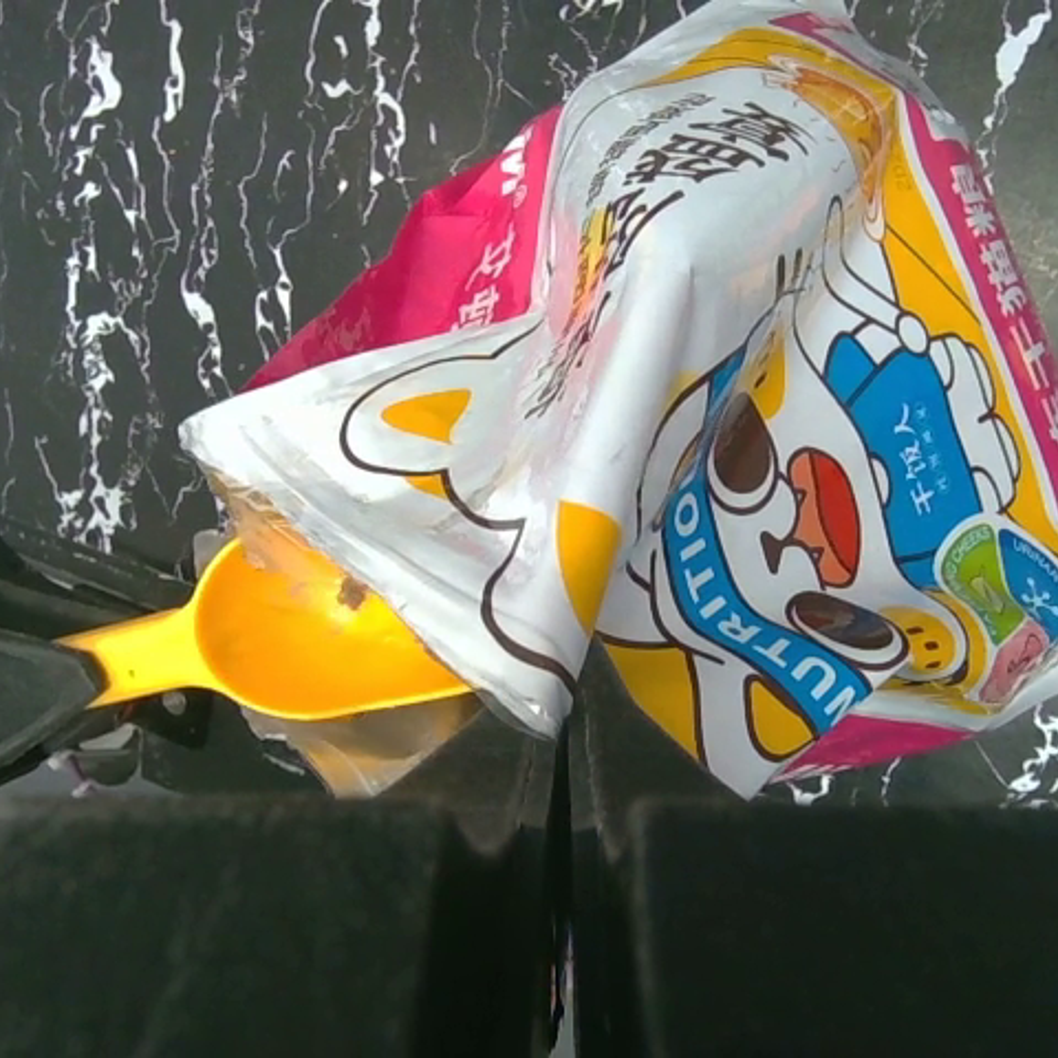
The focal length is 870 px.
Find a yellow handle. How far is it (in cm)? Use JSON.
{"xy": [148, 655], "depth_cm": 24.7}
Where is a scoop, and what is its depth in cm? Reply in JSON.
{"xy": [311, 649], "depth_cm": 23.7}
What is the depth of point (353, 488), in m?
0.135
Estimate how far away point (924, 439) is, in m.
0.177
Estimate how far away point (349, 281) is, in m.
0.468
